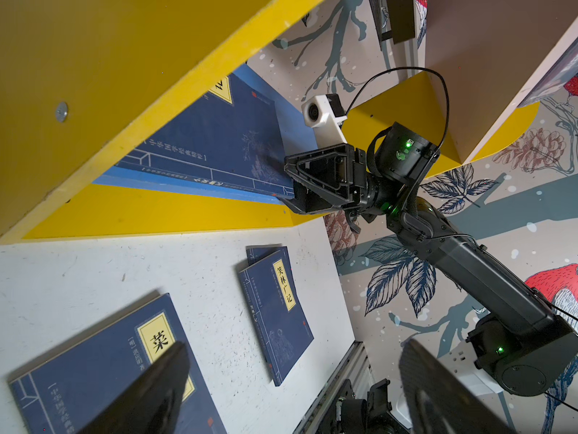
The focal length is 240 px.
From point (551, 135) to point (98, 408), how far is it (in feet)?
3.292

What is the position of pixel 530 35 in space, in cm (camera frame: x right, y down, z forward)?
(16.7, -11.7, 16.2)

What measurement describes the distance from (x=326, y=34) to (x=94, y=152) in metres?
0.622

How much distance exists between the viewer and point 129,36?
0.110 metres

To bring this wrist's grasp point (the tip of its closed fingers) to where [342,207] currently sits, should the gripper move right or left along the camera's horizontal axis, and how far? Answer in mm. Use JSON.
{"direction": "right", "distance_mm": 65}

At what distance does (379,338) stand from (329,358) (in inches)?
11.52

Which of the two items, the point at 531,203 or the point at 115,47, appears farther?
the point at 531,203

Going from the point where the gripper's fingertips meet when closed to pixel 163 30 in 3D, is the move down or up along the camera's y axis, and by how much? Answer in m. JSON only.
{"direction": "up", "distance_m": 0.120}

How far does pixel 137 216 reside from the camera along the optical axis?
0.292 metres

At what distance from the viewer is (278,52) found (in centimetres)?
59.6

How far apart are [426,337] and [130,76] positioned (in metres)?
0.905

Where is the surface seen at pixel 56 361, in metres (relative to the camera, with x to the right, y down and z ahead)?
(-0.190, 0.110, 0.205)

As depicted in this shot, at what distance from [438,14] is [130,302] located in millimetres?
507

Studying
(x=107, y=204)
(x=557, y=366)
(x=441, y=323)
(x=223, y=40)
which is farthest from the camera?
(x=441, y=323)

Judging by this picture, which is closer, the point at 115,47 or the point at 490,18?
the point at 115,47

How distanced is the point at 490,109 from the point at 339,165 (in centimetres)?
17.3

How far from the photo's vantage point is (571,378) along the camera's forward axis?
59.2 centimetres

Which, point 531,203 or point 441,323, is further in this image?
point 441,323

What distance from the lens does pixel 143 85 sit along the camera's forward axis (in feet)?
0.344

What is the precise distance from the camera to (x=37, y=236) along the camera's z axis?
0.701 ft

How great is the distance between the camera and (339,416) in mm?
549

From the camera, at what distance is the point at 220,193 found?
0.770 ft

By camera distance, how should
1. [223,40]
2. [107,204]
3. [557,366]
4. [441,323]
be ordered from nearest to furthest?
[223,40], [107,204], [557,366], [441,323]

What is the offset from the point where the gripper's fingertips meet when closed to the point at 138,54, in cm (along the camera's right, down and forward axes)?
(-6.7, -11.5, 1.2)

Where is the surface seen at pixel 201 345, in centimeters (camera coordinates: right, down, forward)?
(-11.5, 15.9, 32.9)

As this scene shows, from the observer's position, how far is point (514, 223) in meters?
0.645

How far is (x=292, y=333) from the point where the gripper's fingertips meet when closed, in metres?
0.407
